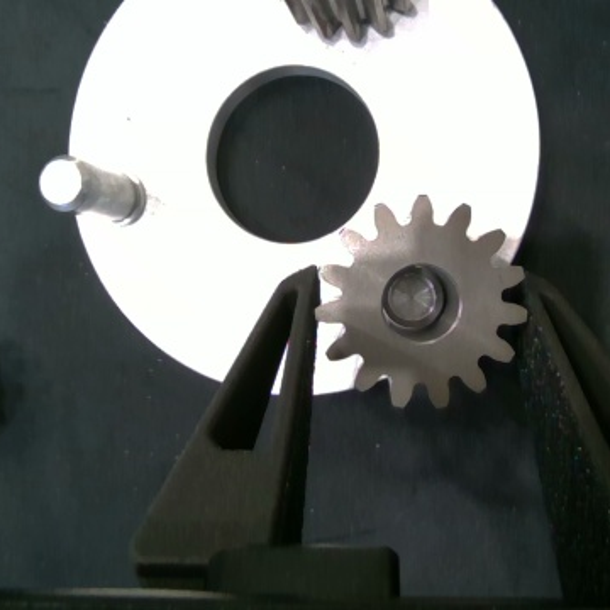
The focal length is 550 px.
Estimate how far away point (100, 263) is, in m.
0.163
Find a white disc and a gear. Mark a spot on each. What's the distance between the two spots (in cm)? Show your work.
White disc: at (192, 273), depth ≈ 16.0 cm
Gear: at (422, 310), depth ≈ 11.4 cm
Gap across the image ≈ 6.3 cm
Depth gap = 16.0 − 11.4 = 4.6 cm
Straight-line distance = √(gap across the image² + depth gap²) = √(6.3² + 4.6²) = 7.8 cm
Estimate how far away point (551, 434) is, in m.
0.096
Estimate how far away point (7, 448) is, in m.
0.178
